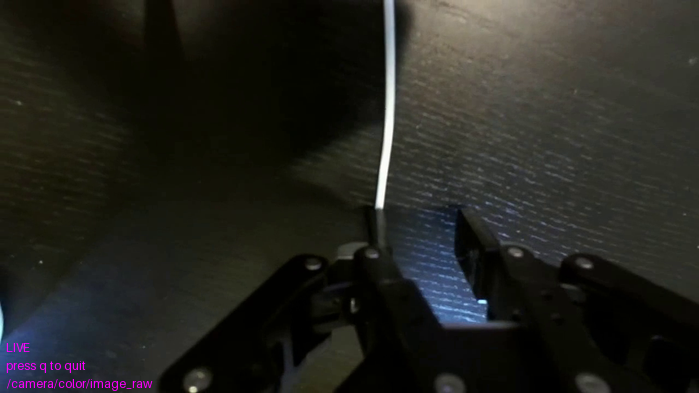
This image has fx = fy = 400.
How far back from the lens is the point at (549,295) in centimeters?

9.8

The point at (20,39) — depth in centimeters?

13.3

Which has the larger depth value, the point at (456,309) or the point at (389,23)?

point at (456,309)

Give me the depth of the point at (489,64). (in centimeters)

14.6

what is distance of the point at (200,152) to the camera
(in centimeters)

15.5

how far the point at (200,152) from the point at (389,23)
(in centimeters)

8.5

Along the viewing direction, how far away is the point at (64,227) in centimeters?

16.6

